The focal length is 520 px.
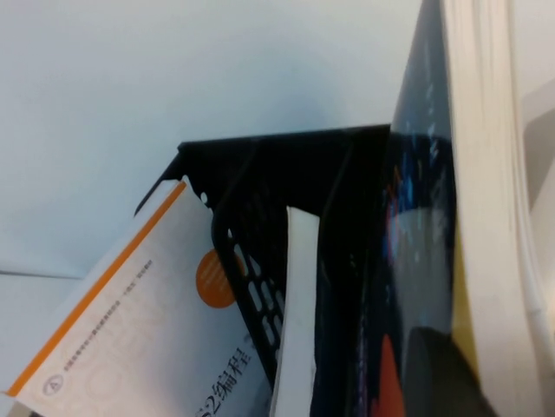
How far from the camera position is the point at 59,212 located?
26.64 inches

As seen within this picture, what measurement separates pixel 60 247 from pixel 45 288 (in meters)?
0.157

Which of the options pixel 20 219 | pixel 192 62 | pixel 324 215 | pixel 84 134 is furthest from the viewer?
pixel 20 219

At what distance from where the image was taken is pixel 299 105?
36.9 centimetres

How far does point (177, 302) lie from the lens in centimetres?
40.4

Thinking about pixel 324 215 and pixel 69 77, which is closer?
pixel 324 215

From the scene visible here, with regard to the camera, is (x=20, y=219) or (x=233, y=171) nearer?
(x=233, y=171)

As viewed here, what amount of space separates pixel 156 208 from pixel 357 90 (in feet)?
0.561

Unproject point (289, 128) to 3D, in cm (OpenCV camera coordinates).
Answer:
(1.0, -6.9, 39.4)

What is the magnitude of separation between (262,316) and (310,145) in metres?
0.133

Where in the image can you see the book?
[421, 218]

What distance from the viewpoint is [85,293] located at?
1.186ft

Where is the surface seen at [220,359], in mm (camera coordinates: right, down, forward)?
(-45, 114, 433)

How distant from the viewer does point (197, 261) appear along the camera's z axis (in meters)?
0.415

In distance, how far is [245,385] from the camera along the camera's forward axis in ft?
1.490

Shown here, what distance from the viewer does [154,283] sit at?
0.391m

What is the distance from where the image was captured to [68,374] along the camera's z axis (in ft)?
1.145

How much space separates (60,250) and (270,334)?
49.1 cm
